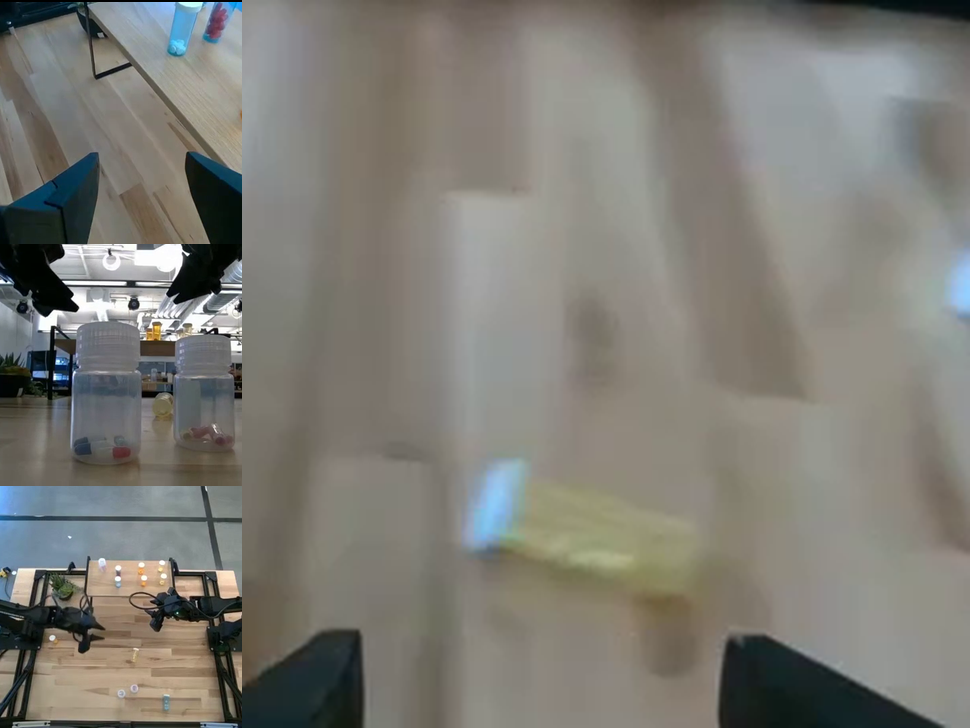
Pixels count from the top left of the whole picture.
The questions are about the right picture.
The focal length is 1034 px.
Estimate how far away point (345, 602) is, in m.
0.299
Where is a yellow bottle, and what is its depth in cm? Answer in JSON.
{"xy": [580, 529], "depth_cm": 32.6}
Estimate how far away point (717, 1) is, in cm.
55.2
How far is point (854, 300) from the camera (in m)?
0.413
